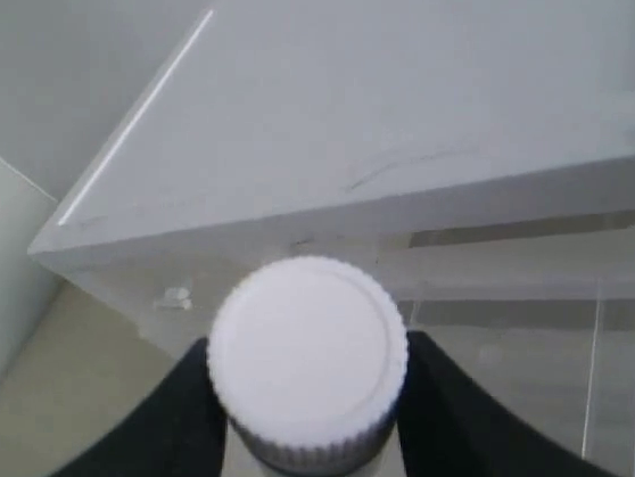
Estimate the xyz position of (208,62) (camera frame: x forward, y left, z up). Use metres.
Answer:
(0.372, 0.073, 0.118)

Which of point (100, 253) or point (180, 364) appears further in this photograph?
point (100, 253)

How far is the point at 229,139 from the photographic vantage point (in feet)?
0.881

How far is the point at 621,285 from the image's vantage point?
0.563 feet

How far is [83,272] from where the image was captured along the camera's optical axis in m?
0.325

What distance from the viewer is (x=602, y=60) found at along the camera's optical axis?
14.4 cm

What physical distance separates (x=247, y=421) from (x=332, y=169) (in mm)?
114

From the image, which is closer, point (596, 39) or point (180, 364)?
point (180, 364)

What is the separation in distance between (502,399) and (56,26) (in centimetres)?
51.9

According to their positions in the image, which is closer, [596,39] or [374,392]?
[374,392]

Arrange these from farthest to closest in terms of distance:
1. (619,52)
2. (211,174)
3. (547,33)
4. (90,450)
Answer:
(211,174)
(547,33)
(619,52)
(90,450)

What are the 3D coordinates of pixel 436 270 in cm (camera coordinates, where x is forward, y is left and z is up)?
(20.0, -4.2, -1.1)

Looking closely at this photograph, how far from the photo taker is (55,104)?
0.644m

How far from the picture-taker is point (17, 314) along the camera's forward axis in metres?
0.855

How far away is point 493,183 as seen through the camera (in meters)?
0.141

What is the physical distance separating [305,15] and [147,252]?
160mm

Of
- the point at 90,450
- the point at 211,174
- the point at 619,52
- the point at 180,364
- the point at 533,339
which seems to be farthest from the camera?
the point at 211,174

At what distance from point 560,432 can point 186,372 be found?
225mm

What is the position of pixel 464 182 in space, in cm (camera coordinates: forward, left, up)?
(14.5, -3.8, 1.4)

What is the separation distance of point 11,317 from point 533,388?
2.692ft

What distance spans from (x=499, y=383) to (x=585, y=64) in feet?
0.503

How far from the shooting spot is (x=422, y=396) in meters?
0.102

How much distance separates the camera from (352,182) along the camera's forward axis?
17.8cm
